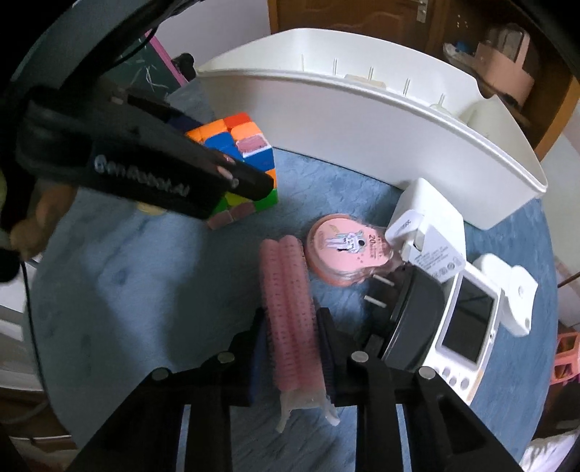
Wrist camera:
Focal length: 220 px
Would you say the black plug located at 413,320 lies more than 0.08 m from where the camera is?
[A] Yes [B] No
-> A
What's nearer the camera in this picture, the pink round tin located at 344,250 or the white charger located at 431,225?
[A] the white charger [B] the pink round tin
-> A
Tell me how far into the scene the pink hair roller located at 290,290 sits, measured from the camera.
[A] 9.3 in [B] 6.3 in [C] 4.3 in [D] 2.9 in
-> C
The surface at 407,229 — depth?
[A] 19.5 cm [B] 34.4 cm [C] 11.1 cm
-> C
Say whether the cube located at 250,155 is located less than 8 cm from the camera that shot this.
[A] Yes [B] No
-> B
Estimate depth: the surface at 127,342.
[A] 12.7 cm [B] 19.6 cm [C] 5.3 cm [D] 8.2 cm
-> A
